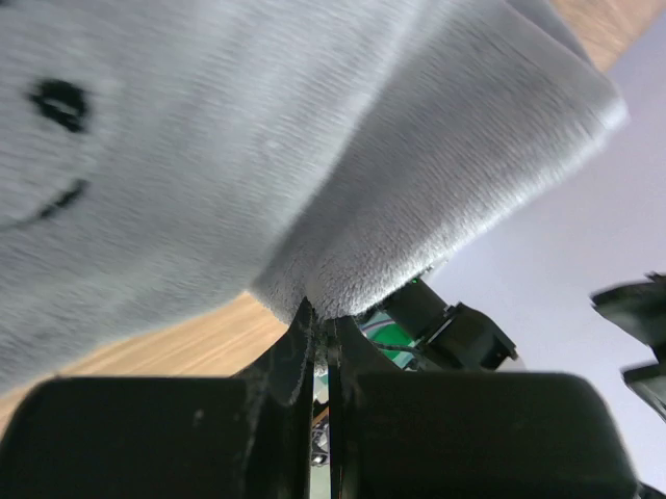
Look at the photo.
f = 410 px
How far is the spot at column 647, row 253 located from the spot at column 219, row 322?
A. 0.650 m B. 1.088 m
A. 0.650 m
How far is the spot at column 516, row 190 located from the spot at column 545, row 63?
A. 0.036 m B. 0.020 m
A. 0.036 m
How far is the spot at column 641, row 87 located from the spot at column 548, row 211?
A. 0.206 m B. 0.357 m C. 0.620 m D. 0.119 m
A. 0.206 m
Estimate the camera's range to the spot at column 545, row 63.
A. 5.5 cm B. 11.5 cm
B. 11.5 cm
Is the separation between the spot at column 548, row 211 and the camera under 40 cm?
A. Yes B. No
B. No
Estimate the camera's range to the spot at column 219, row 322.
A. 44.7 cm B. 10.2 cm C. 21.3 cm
C. 21.3 cm
